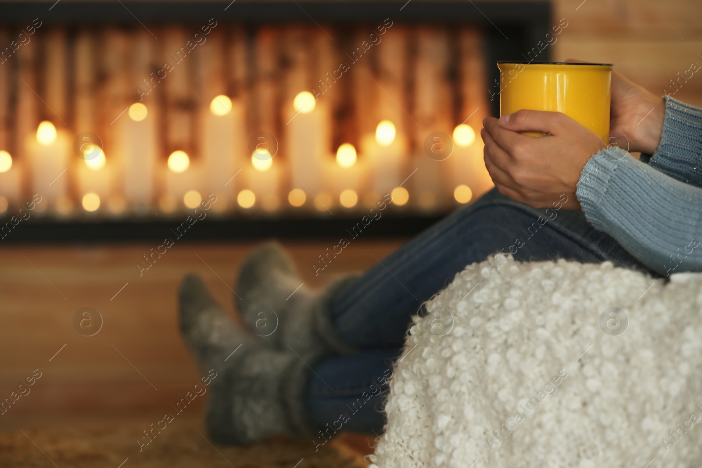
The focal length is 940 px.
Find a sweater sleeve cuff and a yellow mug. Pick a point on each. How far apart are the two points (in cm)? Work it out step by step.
Sweater sleeve cuff: at (598, 183), depth: about 74.6 cm
Yellow mug: at (559, 92), depth: about 77.5 cm
Difference in the image plane: about 8.1 cm
Depth difference = 77.5 - 74.6 = 2.9 cm
Straight-line distance = sqrt(difference in the image plane^2 + depth difference^2) = sqrt(8.1^2 + 2.9^2) = 8.6 cm
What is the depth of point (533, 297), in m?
0.683
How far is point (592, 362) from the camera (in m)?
0.656
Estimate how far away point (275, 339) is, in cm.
111.2
